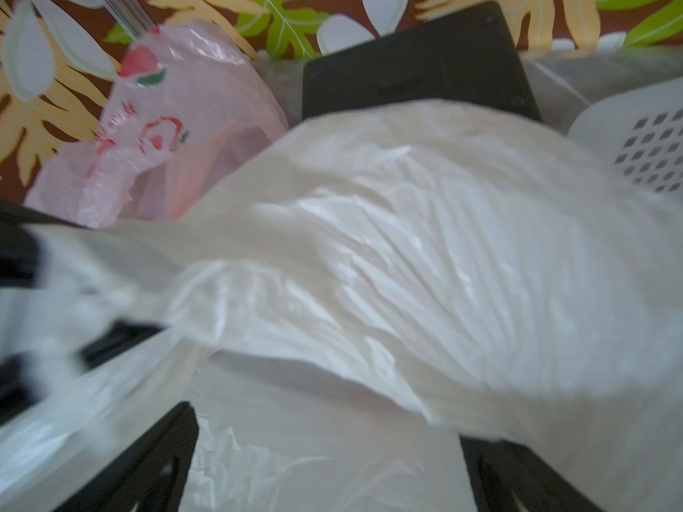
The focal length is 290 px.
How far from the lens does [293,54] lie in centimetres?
50.2

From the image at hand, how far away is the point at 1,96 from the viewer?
1.298 feet

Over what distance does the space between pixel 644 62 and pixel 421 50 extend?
24.0 cm

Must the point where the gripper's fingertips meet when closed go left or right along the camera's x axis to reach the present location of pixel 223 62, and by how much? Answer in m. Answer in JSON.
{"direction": "left", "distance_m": 0.133}

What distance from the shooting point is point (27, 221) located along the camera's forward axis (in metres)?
0.061

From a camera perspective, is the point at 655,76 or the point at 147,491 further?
the point at 655,76

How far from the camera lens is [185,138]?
271mm

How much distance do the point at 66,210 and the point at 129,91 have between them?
15.6 cm

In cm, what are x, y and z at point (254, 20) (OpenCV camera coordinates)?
(-14.6, -36.5, 46.9)

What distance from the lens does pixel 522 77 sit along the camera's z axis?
0.276 metres

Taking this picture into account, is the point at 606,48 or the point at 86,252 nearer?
the point at 86,252

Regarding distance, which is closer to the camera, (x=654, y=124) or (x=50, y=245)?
(x=50, y=245)

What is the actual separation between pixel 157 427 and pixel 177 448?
0.010 m

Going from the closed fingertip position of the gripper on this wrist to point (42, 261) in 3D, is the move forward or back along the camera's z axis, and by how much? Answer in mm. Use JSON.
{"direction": "back", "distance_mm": 38}

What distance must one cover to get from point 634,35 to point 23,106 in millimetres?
828

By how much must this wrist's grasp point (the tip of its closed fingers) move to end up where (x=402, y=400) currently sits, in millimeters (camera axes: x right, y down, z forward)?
(25, -6, 2)

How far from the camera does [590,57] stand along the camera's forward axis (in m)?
0.349

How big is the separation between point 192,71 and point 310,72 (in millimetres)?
137

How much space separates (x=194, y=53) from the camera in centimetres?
32.7

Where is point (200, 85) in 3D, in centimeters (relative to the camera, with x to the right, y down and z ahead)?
(-15.0, -16.9, 29.6)

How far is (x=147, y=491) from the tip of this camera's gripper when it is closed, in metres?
0.051

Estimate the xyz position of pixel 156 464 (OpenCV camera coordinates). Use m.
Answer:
(-0.048, 0.050, 0.071)

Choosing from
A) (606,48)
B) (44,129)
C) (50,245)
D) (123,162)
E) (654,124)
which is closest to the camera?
(50,245)

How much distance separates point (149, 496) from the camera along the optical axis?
7.4 cm

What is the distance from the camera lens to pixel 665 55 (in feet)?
1.076

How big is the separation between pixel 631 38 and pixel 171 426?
0.536 metres

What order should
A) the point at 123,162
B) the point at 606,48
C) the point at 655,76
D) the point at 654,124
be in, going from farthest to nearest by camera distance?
1. the point at 606,48
2. the point at 655,76
3. the point at 123,162
4. the point at 654,124
